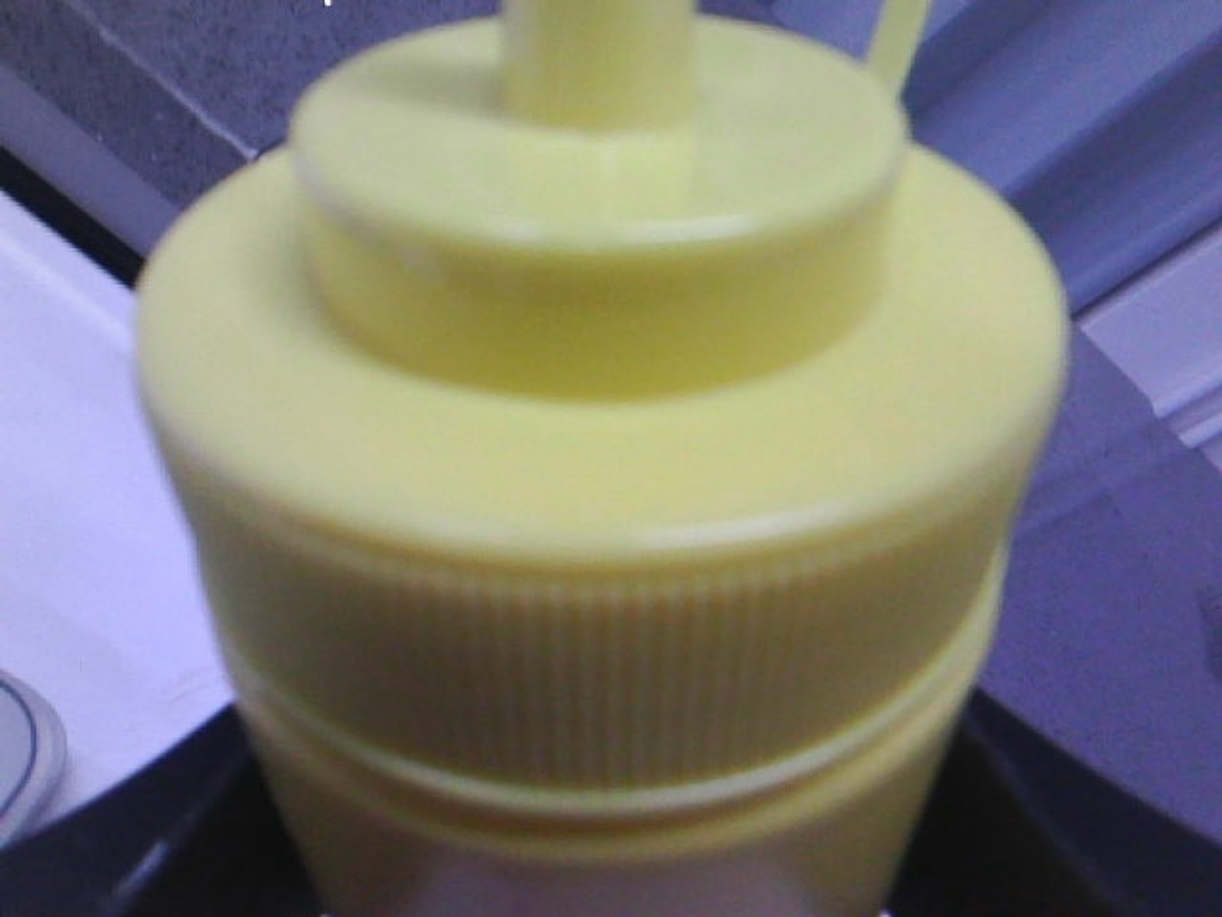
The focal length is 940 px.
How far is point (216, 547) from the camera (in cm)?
5.7
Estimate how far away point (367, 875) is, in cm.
6.4
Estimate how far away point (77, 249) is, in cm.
37.2
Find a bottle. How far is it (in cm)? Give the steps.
Position in the image: (600, 392)
Edges: (165, 458), (1032, 458)
Apparent size = 1032 - 165 = 867 px
Actual size ≈ 5.3 cm
Distance = focal length * actual size / apparent size = 940 * 5.3 / 867 = 5.7 cm
